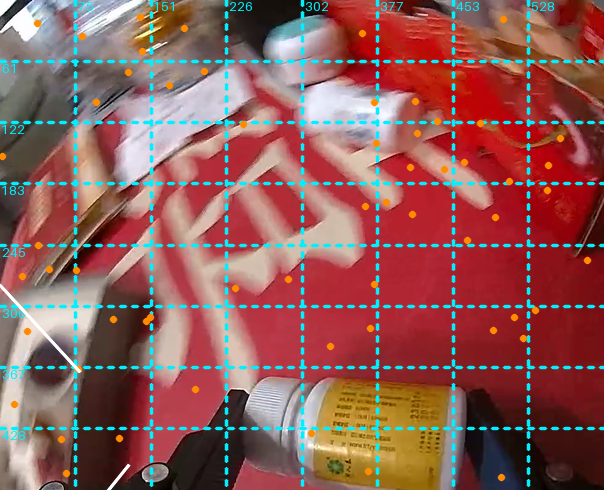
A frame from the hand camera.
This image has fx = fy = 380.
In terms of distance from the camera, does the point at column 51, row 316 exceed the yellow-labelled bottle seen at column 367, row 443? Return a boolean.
true
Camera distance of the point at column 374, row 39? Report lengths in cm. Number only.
25.2
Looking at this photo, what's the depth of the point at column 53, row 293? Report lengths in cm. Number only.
24.8
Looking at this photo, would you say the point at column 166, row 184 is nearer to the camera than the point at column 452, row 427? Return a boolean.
false
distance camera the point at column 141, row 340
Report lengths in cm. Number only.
22.6
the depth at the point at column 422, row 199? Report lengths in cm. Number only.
20.8
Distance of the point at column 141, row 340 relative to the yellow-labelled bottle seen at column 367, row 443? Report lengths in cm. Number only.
18.7
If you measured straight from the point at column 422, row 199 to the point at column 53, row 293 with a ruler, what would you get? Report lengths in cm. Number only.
27.0
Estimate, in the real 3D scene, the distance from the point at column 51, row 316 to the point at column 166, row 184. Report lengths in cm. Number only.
14.3
